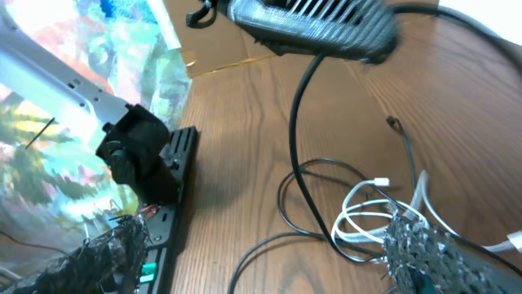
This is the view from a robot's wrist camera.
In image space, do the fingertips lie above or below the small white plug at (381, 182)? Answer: below
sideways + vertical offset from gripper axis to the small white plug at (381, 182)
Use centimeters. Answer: 17 right, 13 down
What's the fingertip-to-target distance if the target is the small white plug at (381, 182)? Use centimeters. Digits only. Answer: 33
